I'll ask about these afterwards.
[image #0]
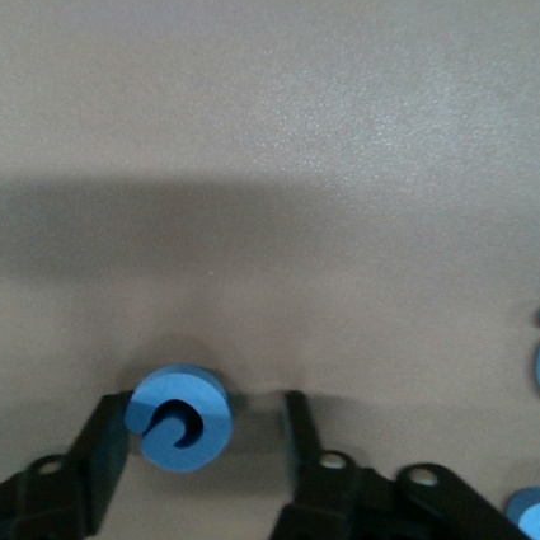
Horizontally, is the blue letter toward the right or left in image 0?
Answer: Left
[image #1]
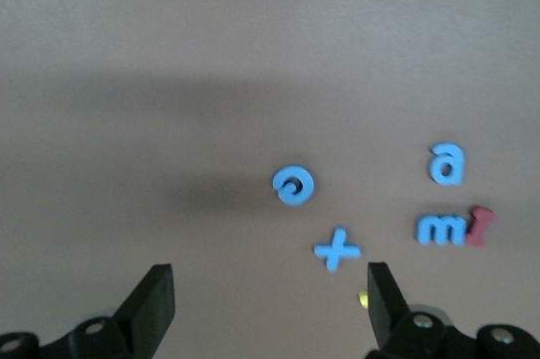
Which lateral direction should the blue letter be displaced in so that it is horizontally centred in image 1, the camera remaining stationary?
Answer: Left
